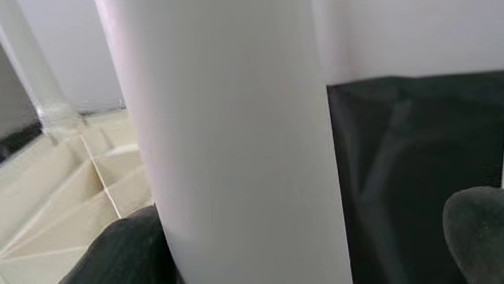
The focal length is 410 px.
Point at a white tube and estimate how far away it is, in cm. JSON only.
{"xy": [206, 14], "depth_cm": 6.0}
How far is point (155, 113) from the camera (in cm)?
6.6
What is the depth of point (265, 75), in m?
0.063
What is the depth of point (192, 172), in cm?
6.8
